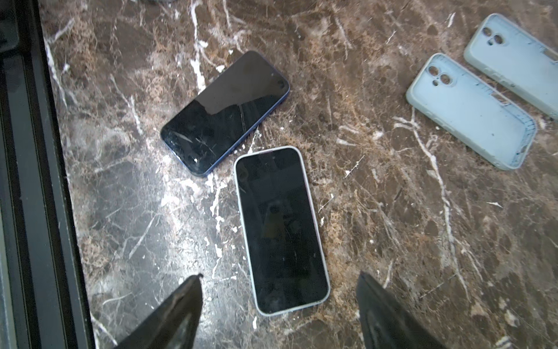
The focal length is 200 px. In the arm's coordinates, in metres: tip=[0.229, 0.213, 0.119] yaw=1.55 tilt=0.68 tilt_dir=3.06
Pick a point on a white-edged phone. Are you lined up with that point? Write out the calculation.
White-edged phone: pixel (280, 230)
Spot straight below the gripper: (271, 250)
Gap right in the image ≈ 0.010 m
Gap up in the image ≈ 0.017 m
Image right, in the arm's axes = (cos(yaw), sin(yaw)) = (cos(1.55), sin(1.55)) = (0.021, 1.000)
Image up, in the arm's axes = (-sin(yaw), cos(yaw)) = (-1.000, 0.021)
Move = gap right * image right + gap up * image up = 0.010 * (0.021, 1.000) + 0.017 * (-1.000, 0.021) = (-0.017, 0.010) m
Target = tip + move = (0.229, 0.213) + (-0.017, 0.010) = (0.212, 0.223) m
Length of the move = sqrt((-0.017)^2 + 0.010^2) = 0.01972 m
Lined up (within 0.02 m)? 0.01972 < 0.02, so yes
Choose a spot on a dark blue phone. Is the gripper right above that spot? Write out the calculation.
Dark blue phone: pixel (226, 111)
Spot straight below the gripper: (271, 250)
Gap right in the image ≈ -0.052 m
Gap up in the image ≈ 0.139 m
Image right, in the arm's axes = (cos(yaw), sin(yaw)) = (cos(1.55), sin(1.55)) = (0.021, 1.000)
Image up, in the arm's axes = (-sin(yaw), cos(yaw)) = (-1.000, 0.021)
Move = gap right * image right + gap up * image up = -0.052 * (0.021, 1.000) + 0.139 * (-1.000, 0.021) = (-0.140, -0.049) m
Target = tip + move = (0.229, 0.213) + (-0.140, -0.049) = (0.089, 0.164) m
Length of the move = sqrt((-0.140)^2 + (-0.049)^2) = 0.148 m
Lined up (within 0.02 m)? 0.148 >= 0.02, so no
